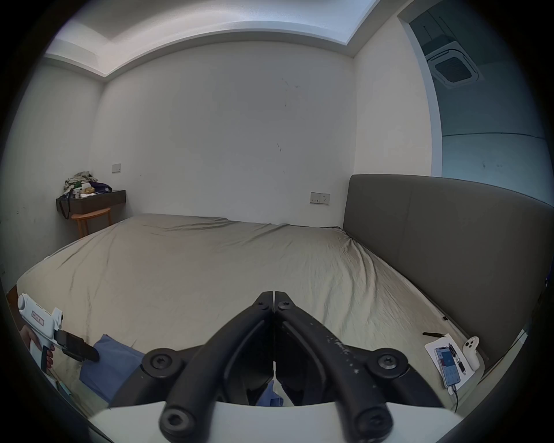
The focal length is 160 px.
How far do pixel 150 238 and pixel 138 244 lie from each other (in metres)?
0.107

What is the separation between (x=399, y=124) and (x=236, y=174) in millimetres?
1248

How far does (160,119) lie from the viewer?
3.585 ft

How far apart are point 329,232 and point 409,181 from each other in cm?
77.9

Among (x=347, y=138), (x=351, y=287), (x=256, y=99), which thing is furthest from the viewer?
(x=347, y=138)

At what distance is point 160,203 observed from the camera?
51.26 inches

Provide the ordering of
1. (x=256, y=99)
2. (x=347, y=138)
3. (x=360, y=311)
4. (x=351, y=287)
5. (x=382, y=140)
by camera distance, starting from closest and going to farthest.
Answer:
(x=360, y=311)
(x=351, y=287)
(x=382, y=140)
(x=256, y=99)
(x=347, y=138)

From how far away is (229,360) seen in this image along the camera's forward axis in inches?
1.81

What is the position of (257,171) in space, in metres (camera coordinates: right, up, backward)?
(-0.162, 0.412, -1.290)

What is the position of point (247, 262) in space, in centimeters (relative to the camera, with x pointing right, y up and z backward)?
(-13.6, -18.3, -72.8)

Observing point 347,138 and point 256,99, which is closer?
point 256,99

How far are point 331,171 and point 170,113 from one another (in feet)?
5.222

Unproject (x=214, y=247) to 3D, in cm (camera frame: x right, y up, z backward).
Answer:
(-33.8, -13.6, -83.3)

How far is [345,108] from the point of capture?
1.166 metres

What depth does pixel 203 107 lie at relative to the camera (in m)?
1.112

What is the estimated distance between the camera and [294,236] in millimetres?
1120

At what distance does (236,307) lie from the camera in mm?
446

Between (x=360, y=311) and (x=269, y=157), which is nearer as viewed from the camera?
(x=360, y=311)

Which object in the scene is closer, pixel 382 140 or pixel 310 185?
pixel 382 140

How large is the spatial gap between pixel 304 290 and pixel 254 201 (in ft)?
3.090

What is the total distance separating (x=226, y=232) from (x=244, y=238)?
0.524 feet

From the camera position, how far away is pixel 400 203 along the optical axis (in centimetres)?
68.9

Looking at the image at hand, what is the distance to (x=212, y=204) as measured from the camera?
133.7cm
